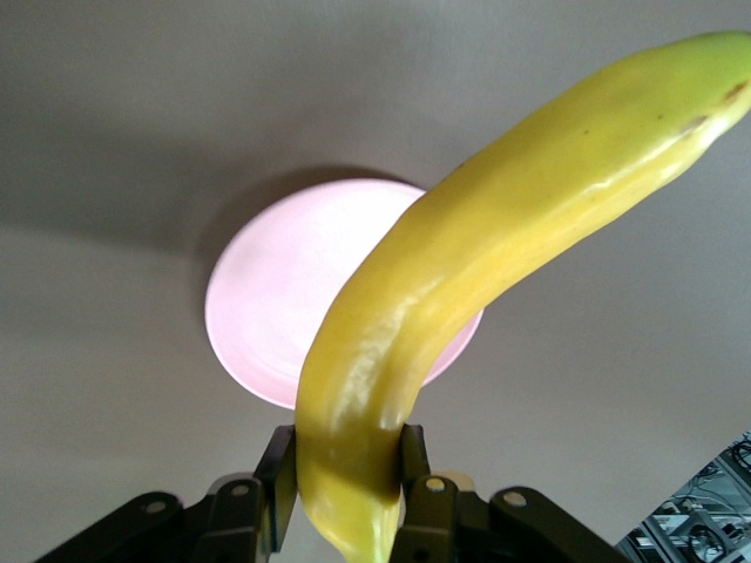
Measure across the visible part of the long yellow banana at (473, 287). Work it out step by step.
Physical size ≈ 17.3 cm
Opposite edges: (303, 500), (668, 45)
Size in the image = √((668 - 303)² + (500 - 45)²) = 583 px
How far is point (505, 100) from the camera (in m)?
0.279
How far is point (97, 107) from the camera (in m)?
0.232
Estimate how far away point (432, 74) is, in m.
0.261
